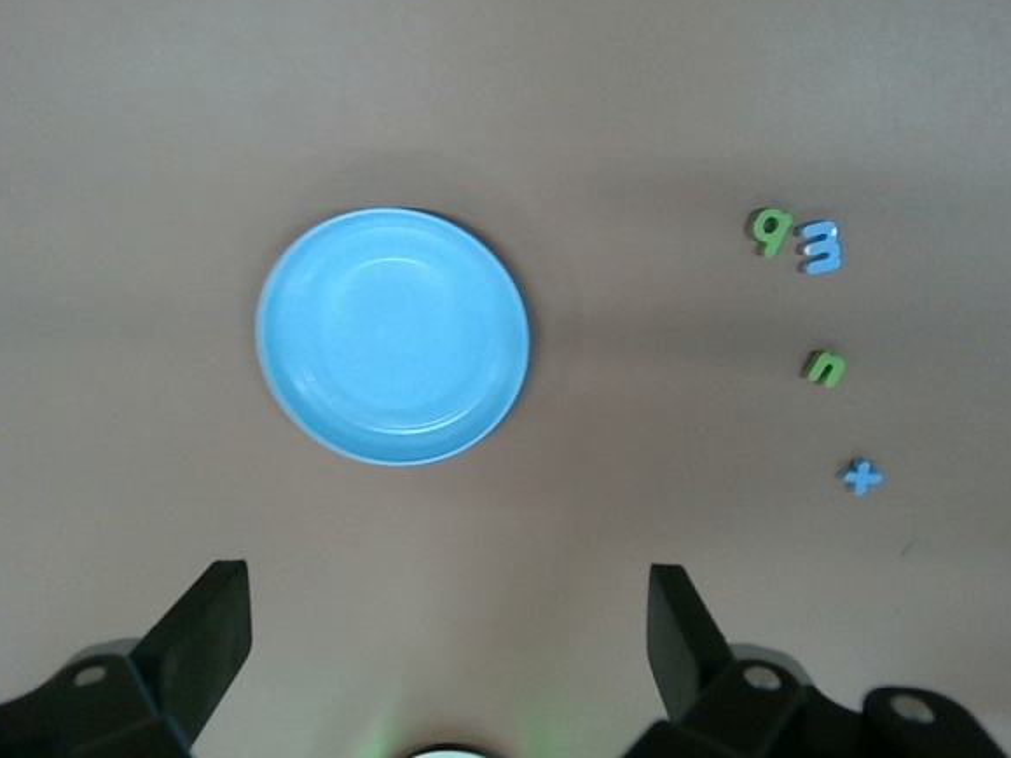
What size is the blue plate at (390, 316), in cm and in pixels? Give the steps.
True span ≈ 19.9 cm
Edge pixels: (257, 336), (528, 336)
Apparent span = 528 − 257 = 271 px
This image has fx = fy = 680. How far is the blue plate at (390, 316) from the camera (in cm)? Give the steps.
Depth = focal length × true span / apparent span = 680 × 19.9 / 271 = 49.9 cm
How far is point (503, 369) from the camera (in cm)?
51.4
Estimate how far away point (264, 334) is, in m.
0.50
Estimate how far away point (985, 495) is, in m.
0.55
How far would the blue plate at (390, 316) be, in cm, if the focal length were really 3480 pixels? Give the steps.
Depth = focal length × true span / apparent span = 3480 × 19.9 / 271 = 255.5 cm
